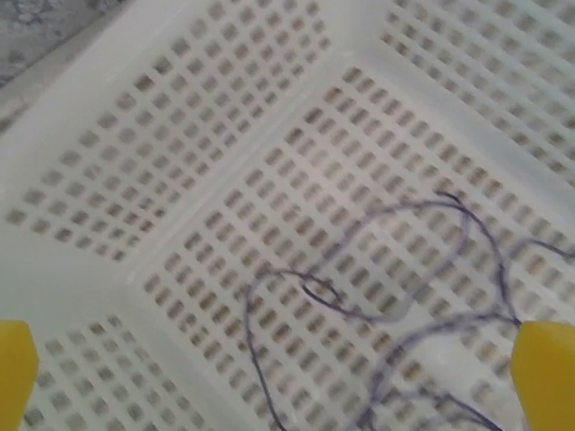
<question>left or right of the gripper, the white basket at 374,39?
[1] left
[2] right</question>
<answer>[2] right</answer>
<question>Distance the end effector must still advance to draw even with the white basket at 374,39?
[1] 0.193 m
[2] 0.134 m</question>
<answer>[1] 0.193 m</answer>
